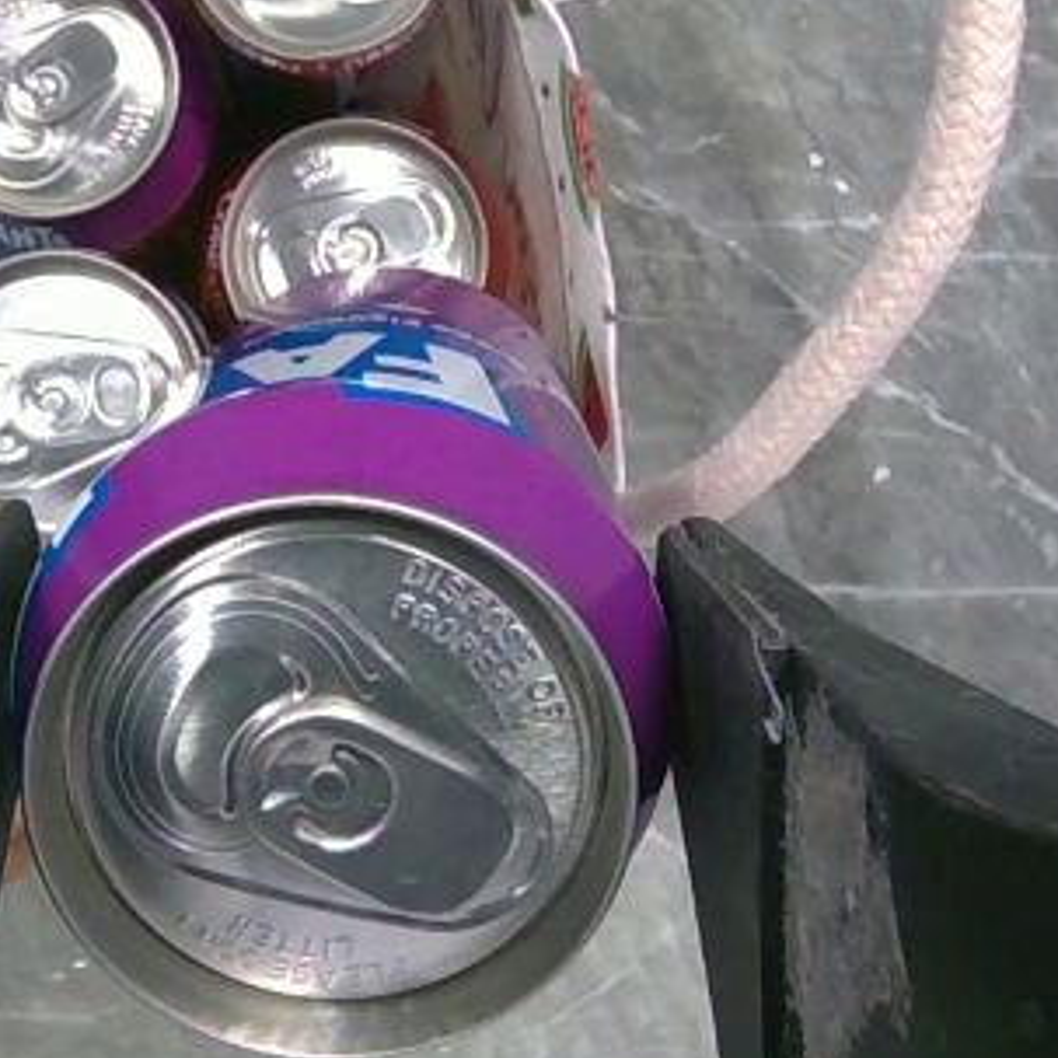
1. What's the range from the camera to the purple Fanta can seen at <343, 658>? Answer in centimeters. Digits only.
11.8
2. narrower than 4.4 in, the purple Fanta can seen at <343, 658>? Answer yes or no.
yes
